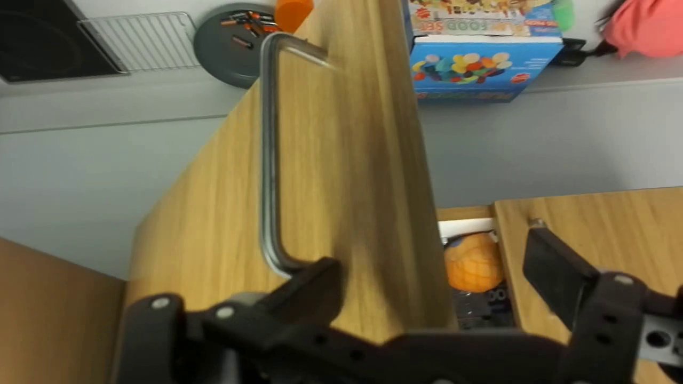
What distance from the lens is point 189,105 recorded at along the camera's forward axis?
0.981 m

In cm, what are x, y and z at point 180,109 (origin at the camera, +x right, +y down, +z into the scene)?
(-40.8, -21.1, 97.9)

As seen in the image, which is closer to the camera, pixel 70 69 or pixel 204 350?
pixel 204 350

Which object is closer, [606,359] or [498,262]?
[606,359]

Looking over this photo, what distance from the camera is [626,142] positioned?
92.6 centimetres

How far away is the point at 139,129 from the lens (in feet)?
3.215

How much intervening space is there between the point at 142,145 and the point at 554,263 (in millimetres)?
1016

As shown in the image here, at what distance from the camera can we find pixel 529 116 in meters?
0.963

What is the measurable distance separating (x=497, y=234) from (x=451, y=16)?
1.351ft

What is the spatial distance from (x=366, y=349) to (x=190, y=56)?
98.0 centimetres

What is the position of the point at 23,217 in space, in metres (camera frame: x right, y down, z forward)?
(-0.740, 0.057, 0.908)

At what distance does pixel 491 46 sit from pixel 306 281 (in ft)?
2.322

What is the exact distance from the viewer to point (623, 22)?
0.849 m

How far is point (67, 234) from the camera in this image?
892 millimetres

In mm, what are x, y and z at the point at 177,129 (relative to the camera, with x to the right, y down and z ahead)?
(-412, -159, 976)

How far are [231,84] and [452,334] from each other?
37.74 inches

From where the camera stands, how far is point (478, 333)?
0.097 m

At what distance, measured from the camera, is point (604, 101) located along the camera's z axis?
3.213ft

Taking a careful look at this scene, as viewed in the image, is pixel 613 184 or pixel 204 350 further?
pixel 613 184

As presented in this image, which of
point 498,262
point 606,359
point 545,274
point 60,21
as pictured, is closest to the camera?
point 606,359

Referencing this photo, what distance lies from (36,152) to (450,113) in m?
1.029

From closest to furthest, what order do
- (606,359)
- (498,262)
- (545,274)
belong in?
(606,359)
(545,274)
(498,262)

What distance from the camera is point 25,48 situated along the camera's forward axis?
2.848ft
